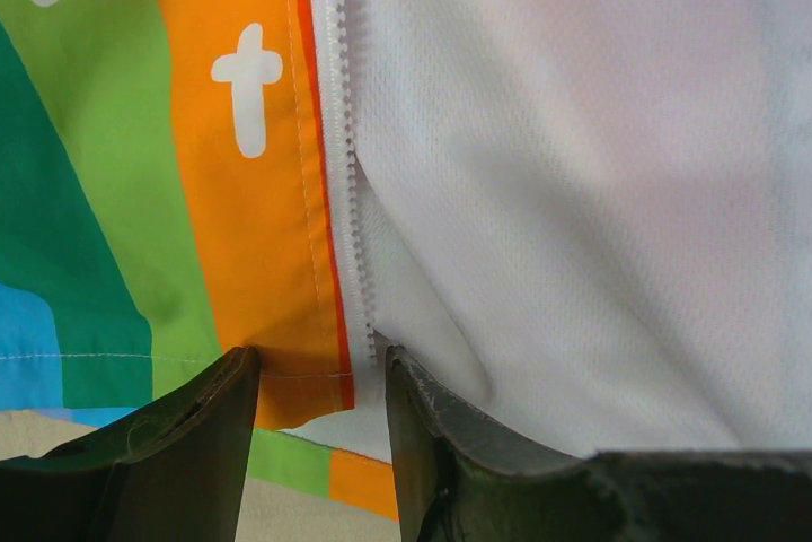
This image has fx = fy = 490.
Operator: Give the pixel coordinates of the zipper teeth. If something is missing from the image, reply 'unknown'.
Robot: column 347, row 202
